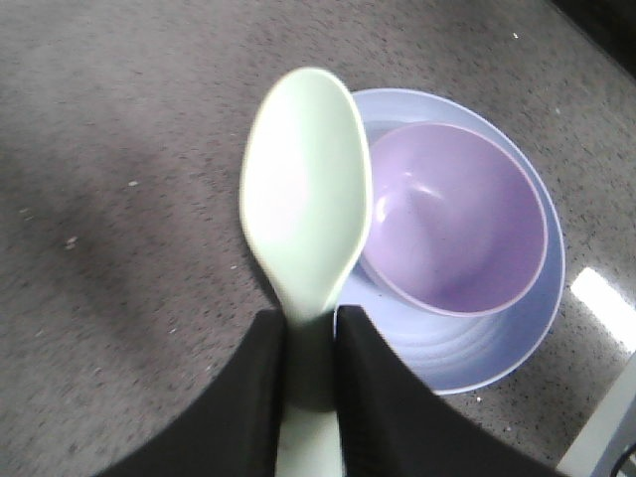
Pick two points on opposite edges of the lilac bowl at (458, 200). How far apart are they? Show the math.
Actual size ≈ 12.9 cm
Edges: (448, 314), (465, 129)
Size in pixels = √((465 − 448)² + (314 − 129)²) = 186 px
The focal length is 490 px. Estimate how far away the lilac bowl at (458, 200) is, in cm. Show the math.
Depth = focal length × actual size ÷ size in pixels = 490 × 12.9 ÷ 186 = 34.0 cm
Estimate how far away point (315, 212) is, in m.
0.123
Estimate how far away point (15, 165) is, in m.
0.340
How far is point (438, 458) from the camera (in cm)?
6.2
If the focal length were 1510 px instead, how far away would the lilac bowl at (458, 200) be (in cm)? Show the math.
Depth = focal length × actual size ÷ size in pixels = 1510 × 12.9 ÷ 186 = 104.7 cm
